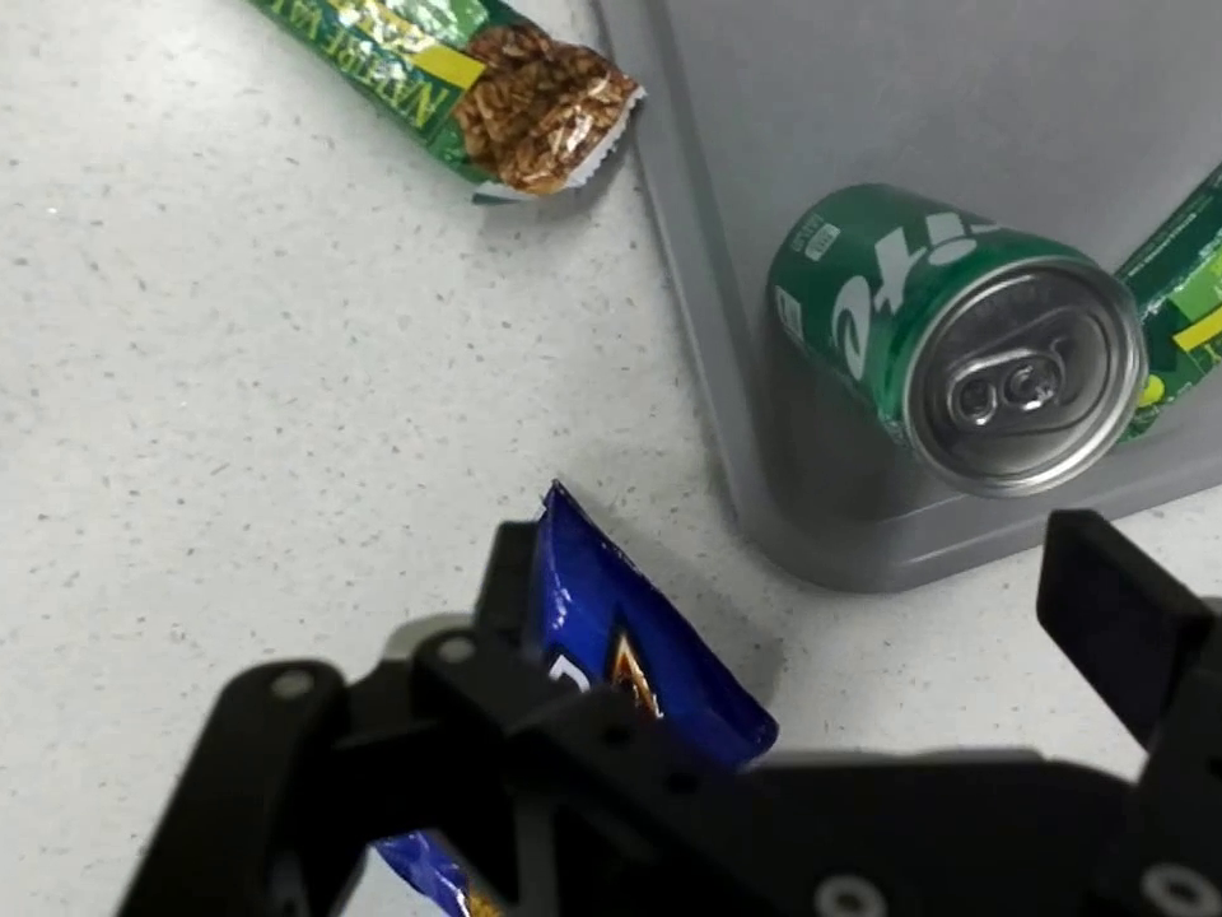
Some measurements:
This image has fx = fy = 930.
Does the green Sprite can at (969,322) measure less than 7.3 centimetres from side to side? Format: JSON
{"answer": true}

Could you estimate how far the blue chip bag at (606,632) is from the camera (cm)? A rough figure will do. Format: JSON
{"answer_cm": 29}

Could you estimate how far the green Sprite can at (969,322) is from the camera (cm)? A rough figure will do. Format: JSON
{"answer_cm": 19}

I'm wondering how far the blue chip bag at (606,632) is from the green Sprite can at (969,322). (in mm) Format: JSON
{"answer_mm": 148}

